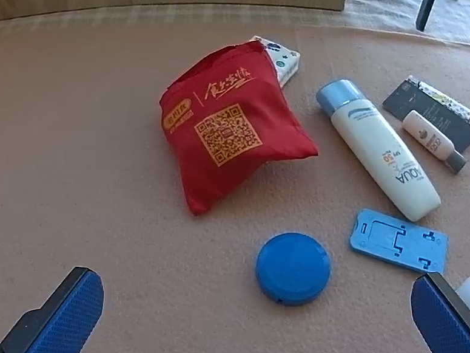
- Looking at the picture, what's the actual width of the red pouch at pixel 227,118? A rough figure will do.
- Just about 0.09 m.
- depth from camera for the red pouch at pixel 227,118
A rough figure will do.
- It's roughly 0.26 m from the lens.
